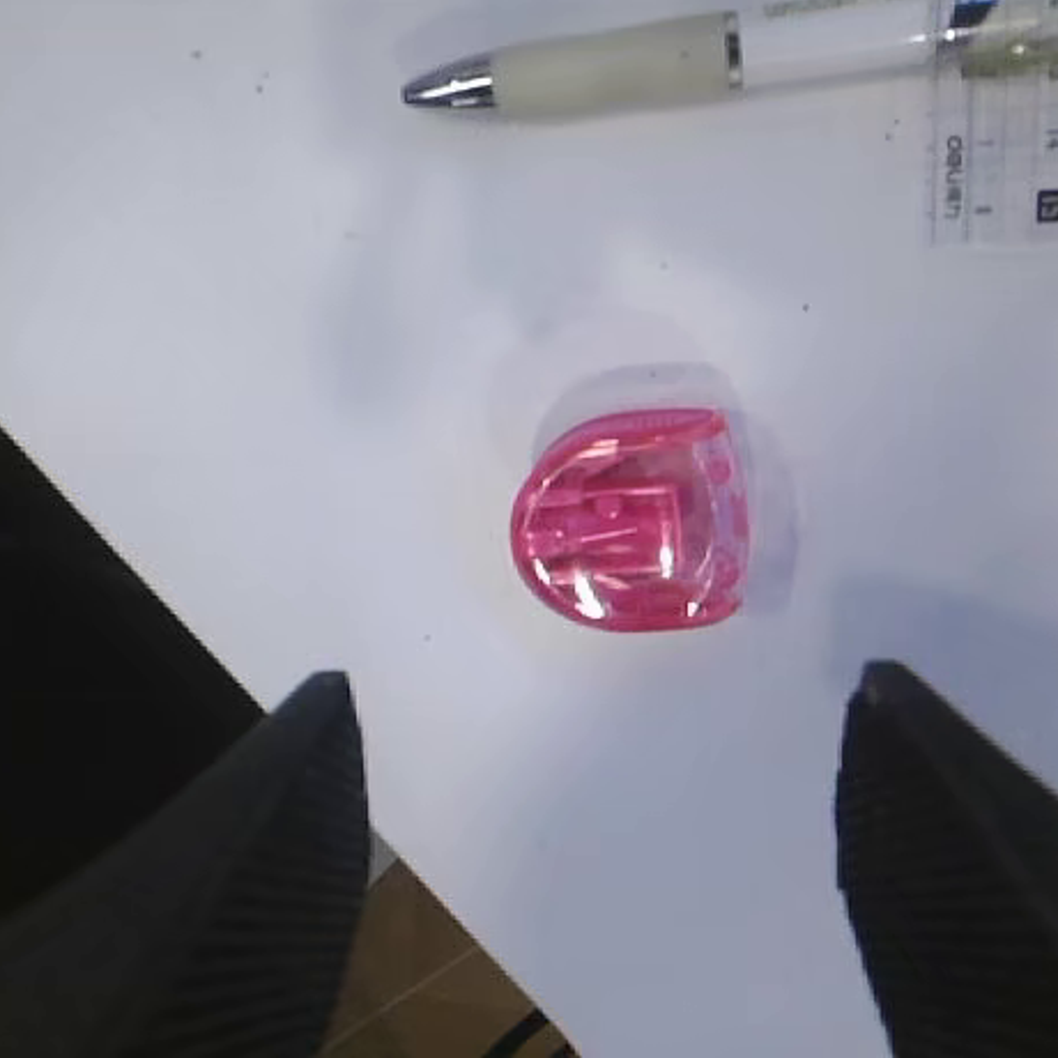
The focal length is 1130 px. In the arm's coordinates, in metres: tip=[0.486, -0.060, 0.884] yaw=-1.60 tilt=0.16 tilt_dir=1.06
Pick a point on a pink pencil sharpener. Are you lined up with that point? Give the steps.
Pink pencil sharpener: pixel (629, 520)
Spot straight below the gripper: (646, 466)
Gap right in the picture ≈ -0.003 m
Gap up in the picture ≈ -0.010 m
Picture right, in the arm's axes = (cos(yaw), sin(yaw)) = (cos(-1.60), sin(-1.60)) = (-0.029, -1.000)
Picture up, in the arm's axes = (-sin(yaw), cos(yaw)) = (1.000, -0.029)
Move = gap right × picture right + gap up × picture up = -0.003 × (-0.029, -1.000) + (-0.010) × (1.000, -0.029) = (-0.010, 0.003) m
Goal = tip + move = (0.486, -0.060) + (-0.010, 0.003) = (0.476, -0.057) m
Distance to move = √((-0.010)² + 0.003²) = 0.010 m
Lined up (within 0.02 m)? 0.010 < 0.02, so yes
